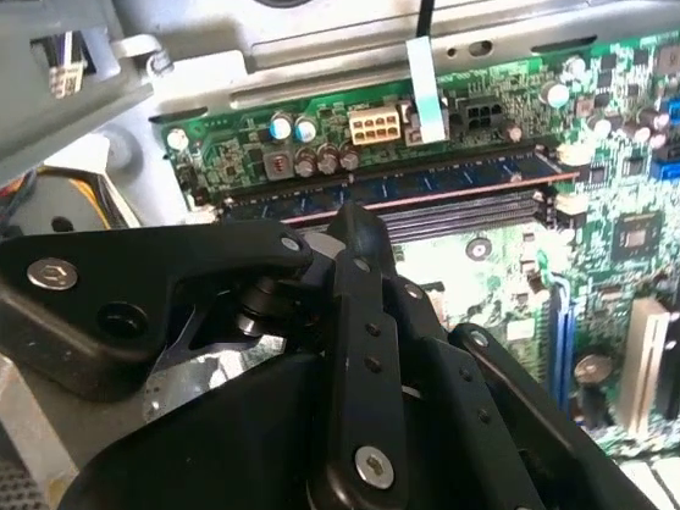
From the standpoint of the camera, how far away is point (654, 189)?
208mm

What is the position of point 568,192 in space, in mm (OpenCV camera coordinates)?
(96, -26, 200)

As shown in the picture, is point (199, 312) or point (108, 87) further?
point (108, 87)

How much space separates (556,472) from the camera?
90 mm

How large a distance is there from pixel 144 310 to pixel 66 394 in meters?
0.015

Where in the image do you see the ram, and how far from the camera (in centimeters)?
(440, 182), 17.7 centimeters

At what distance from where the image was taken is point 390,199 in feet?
0.564

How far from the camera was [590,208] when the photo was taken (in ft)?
0.696

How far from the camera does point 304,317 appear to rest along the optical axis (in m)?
0.112

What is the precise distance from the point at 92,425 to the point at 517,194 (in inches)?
7.11

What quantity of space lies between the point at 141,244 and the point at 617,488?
9.3cm

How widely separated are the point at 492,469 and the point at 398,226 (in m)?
0.146

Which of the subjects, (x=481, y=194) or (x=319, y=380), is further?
(x=481, y=194)

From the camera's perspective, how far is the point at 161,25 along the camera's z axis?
185mm

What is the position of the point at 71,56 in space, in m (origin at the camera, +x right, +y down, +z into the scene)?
(-0.098, -0.073, 0.173)

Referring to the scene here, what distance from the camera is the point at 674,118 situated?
0.618 ft

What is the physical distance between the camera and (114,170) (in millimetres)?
211

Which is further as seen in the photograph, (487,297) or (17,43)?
(487,297)
